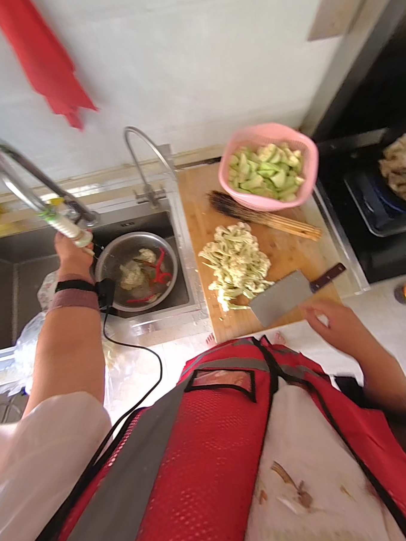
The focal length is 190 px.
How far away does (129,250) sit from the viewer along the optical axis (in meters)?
0.77

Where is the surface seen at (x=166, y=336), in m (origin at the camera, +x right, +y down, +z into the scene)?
(-0.110, 0.197, 0.584)

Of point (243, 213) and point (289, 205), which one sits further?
point (243, 213)

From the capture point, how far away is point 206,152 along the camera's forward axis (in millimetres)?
677

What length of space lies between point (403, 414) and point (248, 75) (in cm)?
79.1

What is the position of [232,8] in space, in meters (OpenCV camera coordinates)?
(0.063, -0.557, 0.414)

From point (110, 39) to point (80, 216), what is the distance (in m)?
0.43

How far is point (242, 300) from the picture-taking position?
58.3 centimetres

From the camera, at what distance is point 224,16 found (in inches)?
16.53

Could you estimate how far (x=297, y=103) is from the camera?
0.59m

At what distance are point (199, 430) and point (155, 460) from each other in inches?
1.93

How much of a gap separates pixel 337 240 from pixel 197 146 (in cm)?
55.8

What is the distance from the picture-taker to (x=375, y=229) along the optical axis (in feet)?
2.08

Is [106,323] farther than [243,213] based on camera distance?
No

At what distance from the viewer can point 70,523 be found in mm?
150

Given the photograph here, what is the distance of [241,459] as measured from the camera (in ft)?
0.61

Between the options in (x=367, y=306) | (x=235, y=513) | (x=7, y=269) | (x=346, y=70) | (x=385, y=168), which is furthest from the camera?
(x=367, y=306)

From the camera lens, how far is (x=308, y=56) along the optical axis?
49.5 centimetres

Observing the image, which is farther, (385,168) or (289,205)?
(385,168)

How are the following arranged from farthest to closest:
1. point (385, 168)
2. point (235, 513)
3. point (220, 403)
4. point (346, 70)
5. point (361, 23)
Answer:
point (385, 168) > point (346, 70) > point (361, 23) > point (220, 403) > point (235, 513)

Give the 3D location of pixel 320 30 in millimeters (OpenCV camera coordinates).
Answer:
(270, -555, 450)

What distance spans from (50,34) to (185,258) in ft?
1.72

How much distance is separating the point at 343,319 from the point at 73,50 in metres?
0.72
